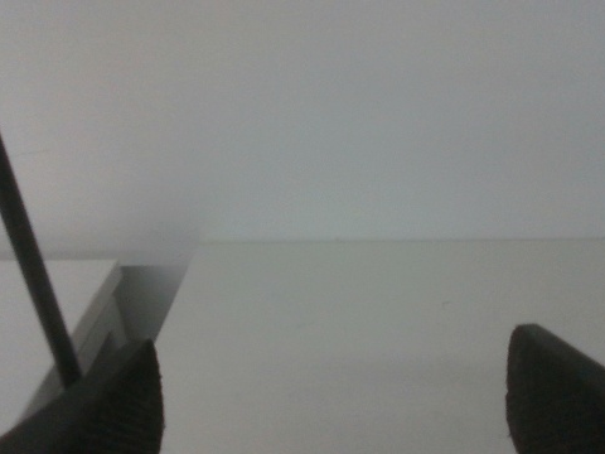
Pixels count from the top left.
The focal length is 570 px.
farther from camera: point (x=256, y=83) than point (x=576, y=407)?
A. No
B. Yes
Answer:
B. Yes
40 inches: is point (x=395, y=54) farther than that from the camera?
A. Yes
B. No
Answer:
B. No
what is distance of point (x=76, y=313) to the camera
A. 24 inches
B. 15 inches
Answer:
A. 24 inches
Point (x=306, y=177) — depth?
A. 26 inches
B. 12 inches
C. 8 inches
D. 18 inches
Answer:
A. 26 inches
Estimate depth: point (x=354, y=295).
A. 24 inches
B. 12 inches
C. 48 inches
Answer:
A. 24 inches
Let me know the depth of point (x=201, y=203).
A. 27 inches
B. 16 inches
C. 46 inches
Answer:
A. 27 inches
